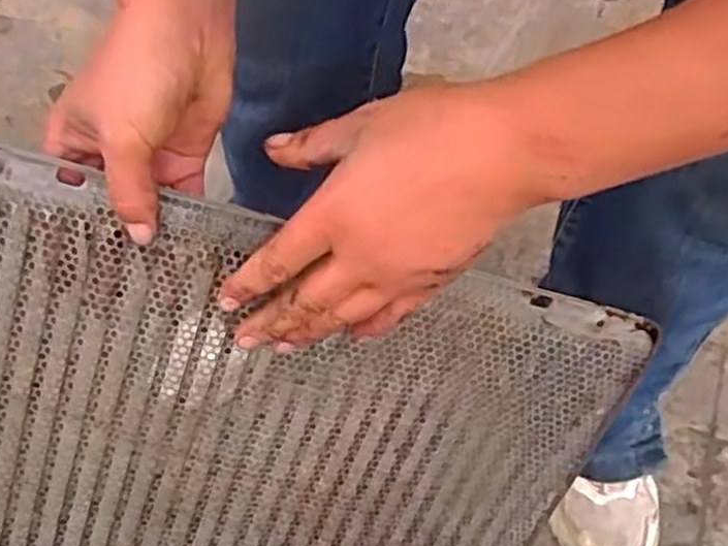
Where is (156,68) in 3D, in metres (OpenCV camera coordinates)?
(-0.087, -0.083, 0.336)

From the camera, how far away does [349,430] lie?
1.472 ft

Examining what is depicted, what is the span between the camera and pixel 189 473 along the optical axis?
43.5 cm

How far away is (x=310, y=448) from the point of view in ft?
1.469

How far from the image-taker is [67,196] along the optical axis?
1.188 feet

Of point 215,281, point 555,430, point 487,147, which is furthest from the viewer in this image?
point 555,430

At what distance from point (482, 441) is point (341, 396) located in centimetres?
9.3

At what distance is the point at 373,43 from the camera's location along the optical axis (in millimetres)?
574

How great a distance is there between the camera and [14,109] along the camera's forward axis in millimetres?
1130

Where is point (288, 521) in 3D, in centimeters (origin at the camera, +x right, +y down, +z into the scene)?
(-4.6, 15.1, 46.7)

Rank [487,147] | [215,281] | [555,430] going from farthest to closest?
[555,430] → [215,281] → [487,147]

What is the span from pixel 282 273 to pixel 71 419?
15.0 cm

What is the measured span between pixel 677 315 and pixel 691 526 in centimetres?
31.2

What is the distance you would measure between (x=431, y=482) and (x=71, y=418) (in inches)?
8.43

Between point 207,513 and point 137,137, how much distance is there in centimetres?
22.9

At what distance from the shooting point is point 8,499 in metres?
0.416

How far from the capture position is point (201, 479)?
17.32 inches

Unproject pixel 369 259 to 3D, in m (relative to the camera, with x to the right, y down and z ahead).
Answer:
(0.001, -0.004, 0.345)

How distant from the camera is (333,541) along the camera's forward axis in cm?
48.1

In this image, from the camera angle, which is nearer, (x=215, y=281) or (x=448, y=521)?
(x=215, y=281)

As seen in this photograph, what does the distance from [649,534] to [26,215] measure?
24.76 inches

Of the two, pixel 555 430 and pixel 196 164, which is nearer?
pixel 196 164
